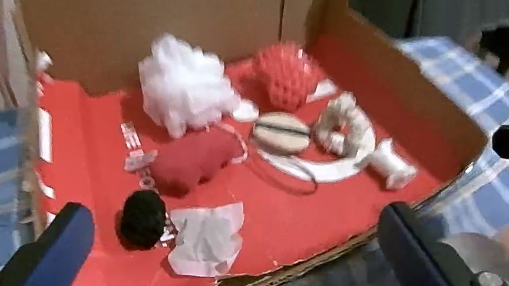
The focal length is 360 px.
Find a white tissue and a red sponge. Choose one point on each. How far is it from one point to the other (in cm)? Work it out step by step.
White tissue: at (209, 244), depth ≈ 24.4 cm
Red sponge: at (192, 159), depth ≈ 28.6 cm
Gap in the image plane ≈ 5.8 cm
Depth gap = 28.6 - 24.4 = 4.2 cm
Total distance = √(gap in the image plane² + depth gap²) = √(5.8² + 4.2²) = 7.2 cm
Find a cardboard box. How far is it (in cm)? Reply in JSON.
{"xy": [232, 7], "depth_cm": 38.7}
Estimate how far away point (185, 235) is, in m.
0.244
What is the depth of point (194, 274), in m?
0.231
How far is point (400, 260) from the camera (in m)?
0.090
